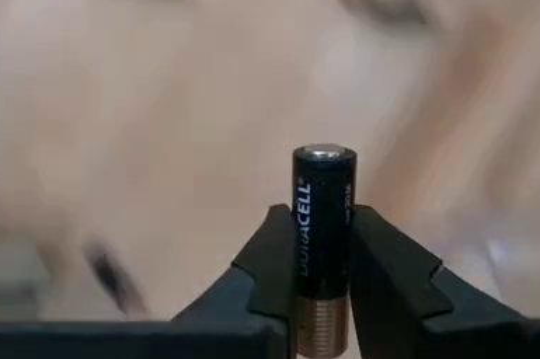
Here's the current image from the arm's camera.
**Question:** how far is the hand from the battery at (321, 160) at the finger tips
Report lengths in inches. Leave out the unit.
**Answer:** 1.0

